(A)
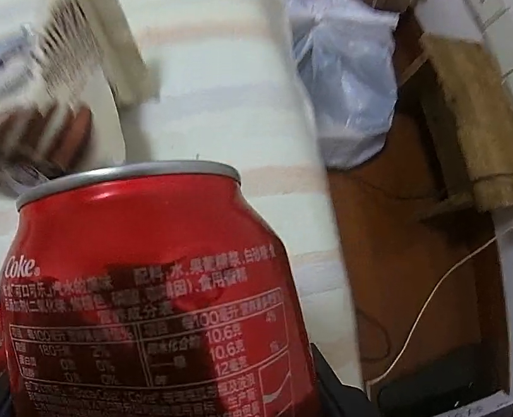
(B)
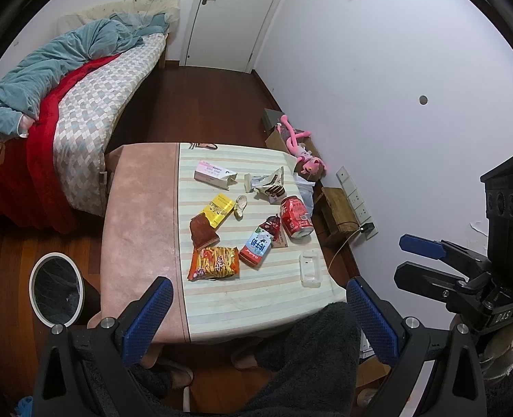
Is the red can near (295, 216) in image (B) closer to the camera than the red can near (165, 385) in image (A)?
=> no
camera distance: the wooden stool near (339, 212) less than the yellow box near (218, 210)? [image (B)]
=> no
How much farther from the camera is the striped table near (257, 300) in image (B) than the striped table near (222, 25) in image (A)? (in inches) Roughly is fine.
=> 10 inches
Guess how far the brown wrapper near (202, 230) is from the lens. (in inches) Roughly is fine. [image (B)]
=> 18 inches
